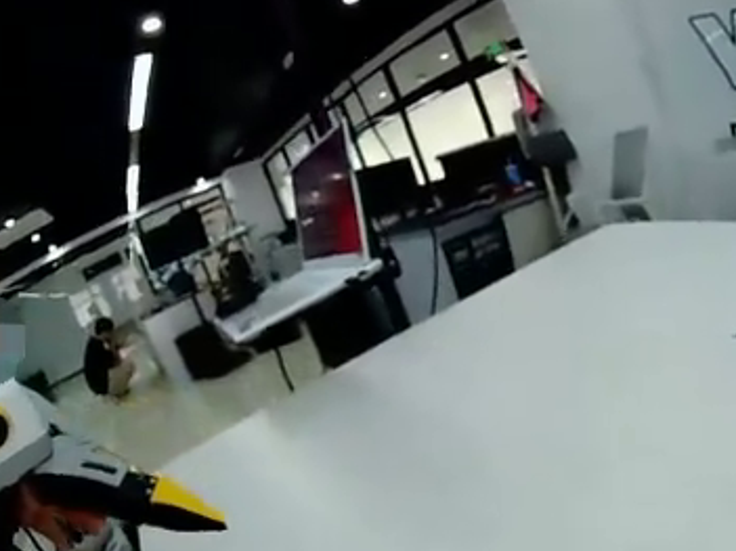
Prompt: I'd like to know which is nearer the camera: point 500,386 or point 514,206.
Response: Point 500,386.

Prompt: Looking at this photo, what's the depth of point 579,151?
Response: 2.29 metres.

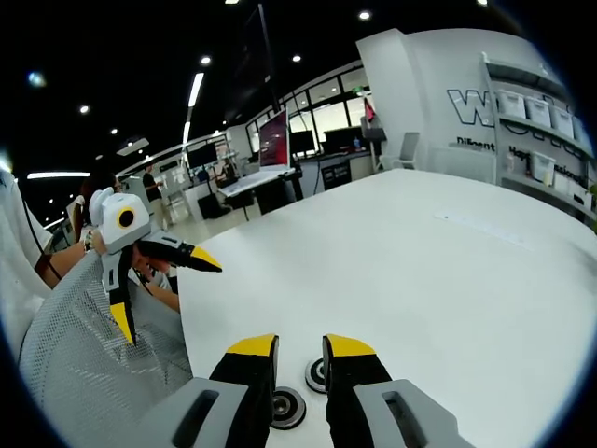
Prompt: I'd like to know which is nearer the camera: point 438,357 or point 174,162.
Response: Point 438,357.

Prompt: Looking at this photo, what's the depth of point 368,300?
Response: 0.25 metres.

